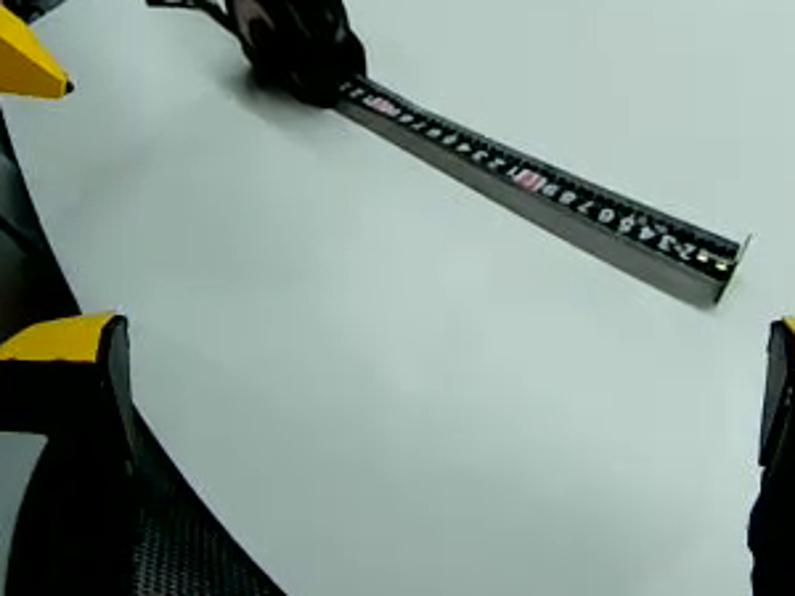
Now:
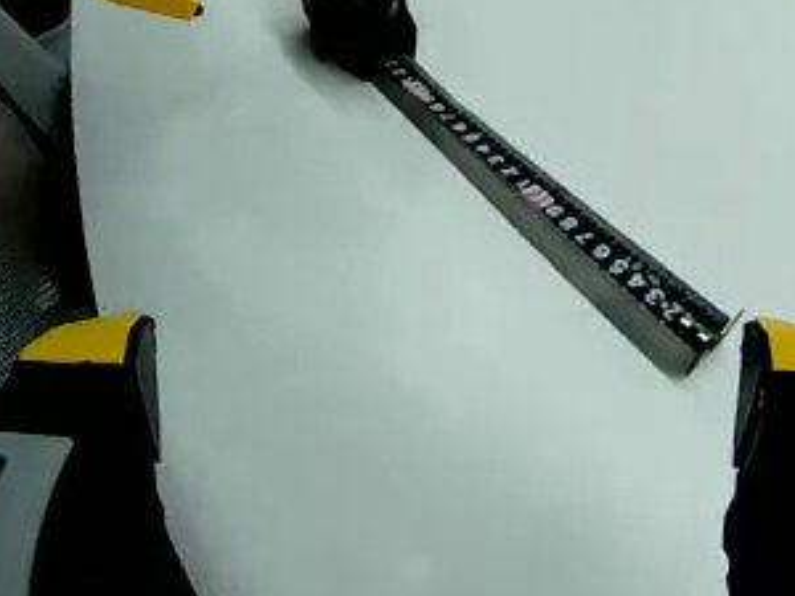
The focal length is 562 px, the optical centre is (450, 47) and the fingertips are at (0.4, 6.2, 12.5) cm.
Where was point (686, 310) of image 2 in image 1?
[700, 247]
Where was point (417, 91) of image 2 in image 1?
[381, 107]
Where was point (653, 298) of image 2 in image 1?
[666, 244]
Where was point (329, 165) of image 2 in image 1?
[302, 198]
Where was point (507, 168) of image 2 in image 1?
[493, 160]
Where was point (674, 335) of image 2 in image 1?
[695, 271]
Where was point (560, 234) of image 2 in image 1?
[563, 209]
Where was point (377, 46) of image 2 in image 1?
[331, 72]
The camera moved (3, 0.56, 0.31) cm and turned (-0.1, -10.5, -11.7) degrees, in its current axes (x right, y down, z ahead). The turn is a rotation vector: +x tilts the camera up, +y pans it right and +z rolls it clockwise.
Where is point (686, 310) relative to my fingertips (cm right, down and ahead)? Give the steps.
In image 1: (700, 247)
Lens distortion: too large to triangulate
Depth by eye: about 18.5 cm
Right of the camera: about 9.0 cm
Down from the camera: about 10.1 cm
Offset = (right, down, depth) - fingertips = (9.0, 10.1, 18.5) - (0.4, 6.2, 12.5) = (8.6, 3.9, 6.0) cm
Between the fingers? no
